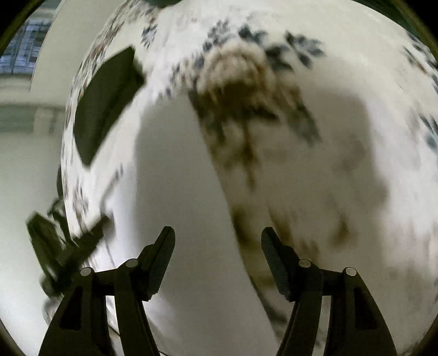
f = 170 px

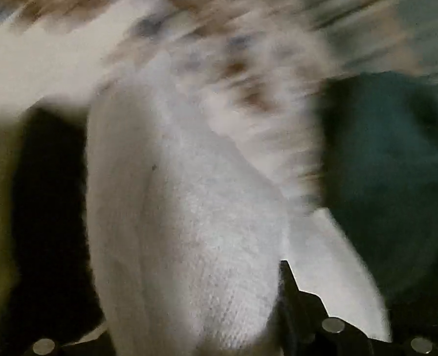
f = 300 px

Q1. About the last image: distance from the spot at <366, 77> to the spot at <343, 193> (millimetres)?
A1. 357 mm

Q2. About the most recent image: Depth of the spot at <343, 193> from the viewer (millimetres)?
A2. 455 mm

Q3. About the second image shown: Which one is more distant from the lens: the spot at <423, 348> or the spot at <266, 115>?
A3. The spot at <266, 115>

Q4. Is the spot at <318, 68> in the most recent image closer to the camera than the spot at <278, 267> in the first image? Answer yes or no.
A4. No

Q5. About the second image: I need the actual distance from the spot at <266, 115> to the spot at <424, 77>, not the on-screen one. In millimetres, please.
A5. 1011 mm

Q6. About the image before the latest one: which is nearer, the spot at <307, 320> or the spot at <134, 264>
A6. The spot at <307, 320>

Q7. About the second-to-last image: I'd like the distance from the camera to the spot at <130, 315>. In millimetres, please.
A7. 41 mm

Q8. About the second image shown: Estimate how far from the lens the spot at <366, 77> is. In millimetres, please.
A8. 631 mm

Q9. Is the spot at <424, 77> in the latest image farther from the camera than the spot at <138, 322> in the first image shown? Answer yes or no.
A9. Yes

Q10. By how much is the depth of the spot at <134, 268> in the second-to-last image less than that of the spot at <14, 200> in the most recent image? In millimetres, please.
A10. 116 mm

